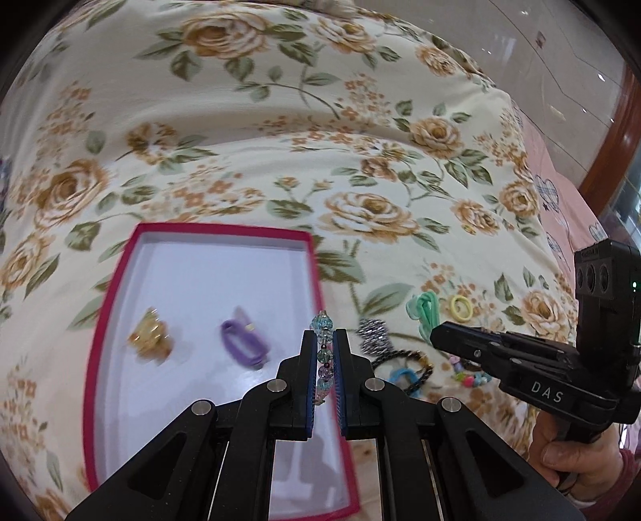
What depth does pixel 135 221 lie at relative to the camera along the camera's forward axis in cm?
26.9

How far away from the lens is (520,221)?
0.536m

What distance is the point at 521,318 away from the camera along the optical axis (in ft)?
0.982

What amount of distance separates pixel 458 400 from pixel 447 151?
70.3 centimetres

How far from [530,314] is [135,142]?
752mm

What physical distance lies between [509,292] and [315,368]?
39.5 centimetres

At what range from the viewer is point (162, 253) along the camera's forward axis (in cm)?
23.9

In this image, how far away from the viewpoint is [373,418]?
2.62 inches

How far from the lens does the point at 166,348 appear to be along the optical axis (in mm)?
179

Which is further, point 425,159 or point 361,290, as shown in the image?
point 425,159

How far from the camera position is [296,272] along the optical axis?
0.274m

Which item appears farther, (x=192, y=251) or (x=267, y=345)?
(x=192, y=251)

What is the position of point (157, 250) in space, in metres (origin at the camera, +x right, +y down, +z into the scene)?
(-0.195, -0.028, 0.239)

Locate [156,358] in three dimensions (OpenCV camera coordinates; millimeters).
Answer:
(-151, 75, 174)

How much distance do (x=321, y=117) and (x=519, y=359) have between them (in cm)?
52.1

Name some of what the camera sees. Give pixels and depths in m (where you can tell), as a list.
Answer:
- green hair tie (424, 312)
- red box (224, 230): 0.261 m
- purple hair tie (244, 344)
- pastel beaded bracelet (324, 352)
- black bead bracelet (404, 360)

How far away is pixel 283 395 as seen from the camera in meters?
0.075

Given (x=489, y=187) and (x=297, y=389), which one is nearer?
(x=297, y=389)
